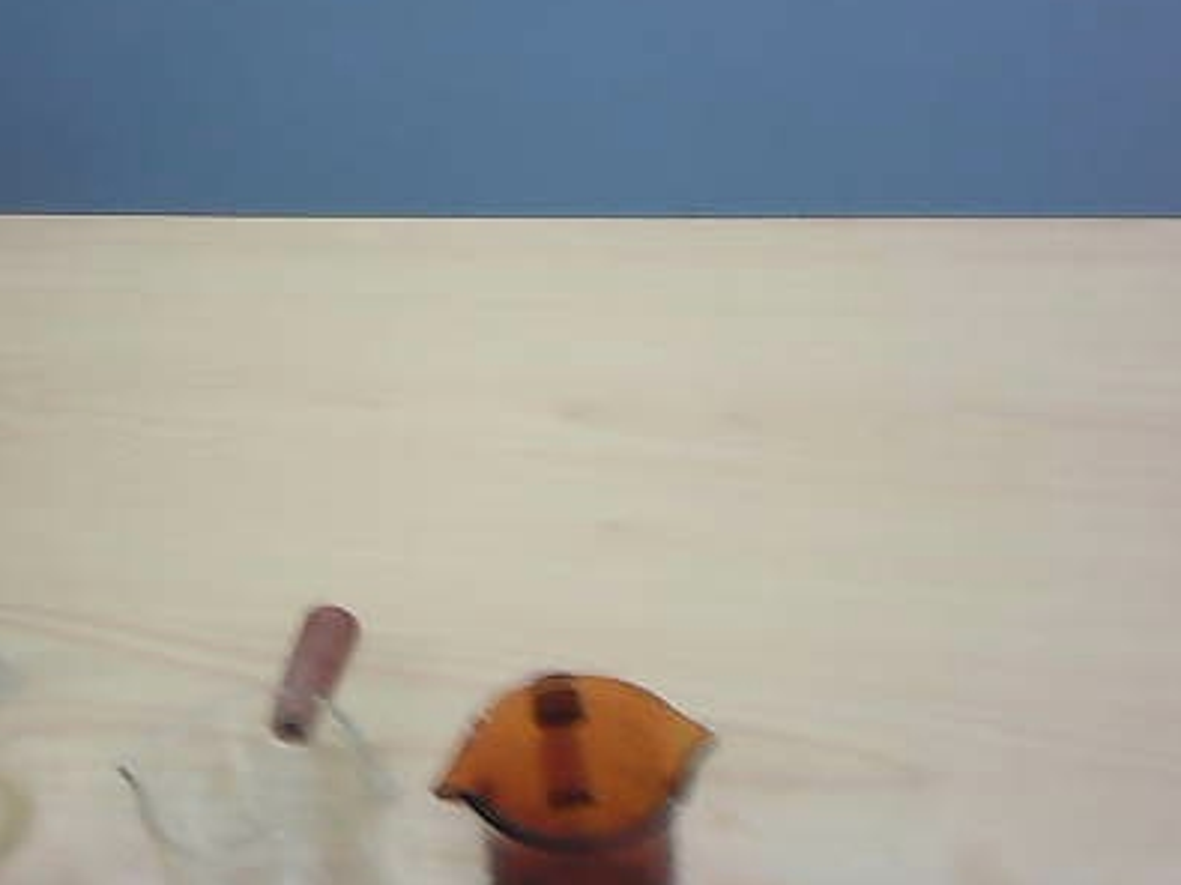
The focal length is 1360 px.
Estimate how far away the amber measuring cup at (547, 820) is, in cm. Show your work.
Real span ~ 5.9 cm
Edge pixels: (441, 797), (672, 847)
Apparent span = sqrt((672 - 441)**2 + (847 - 797)**2) = 236 px
Depth = focal length * real span / apparent span = 1360 * 5.9 / 236 = 34.0 cm
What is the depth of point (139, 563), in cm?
52.9
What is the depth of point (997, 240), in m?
0.67
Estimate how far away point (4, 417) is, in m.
0.63
